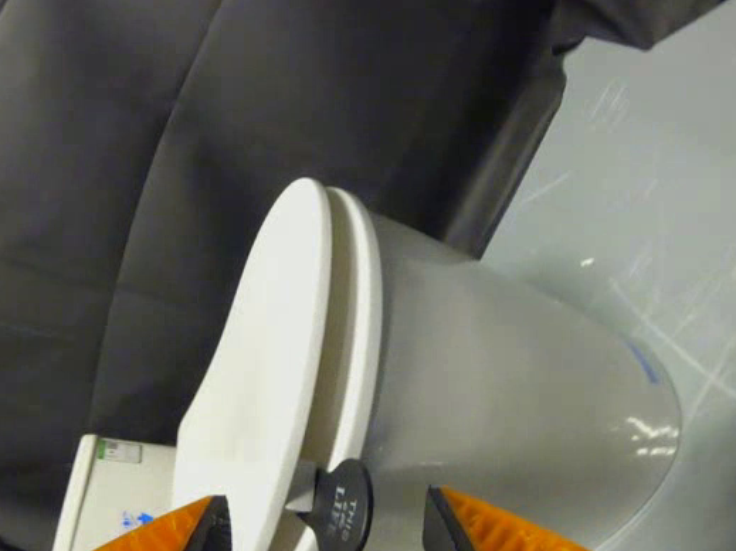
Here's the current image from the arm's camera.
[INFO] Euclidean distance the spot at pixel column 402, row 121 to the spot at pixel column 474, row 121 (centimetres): 12.8
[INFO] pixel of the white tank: column 109, row 497
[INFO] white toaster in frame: 0
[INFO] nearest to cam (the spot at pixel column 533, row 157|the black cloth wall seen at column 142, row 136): black cloth wall seen at column 142, row 136
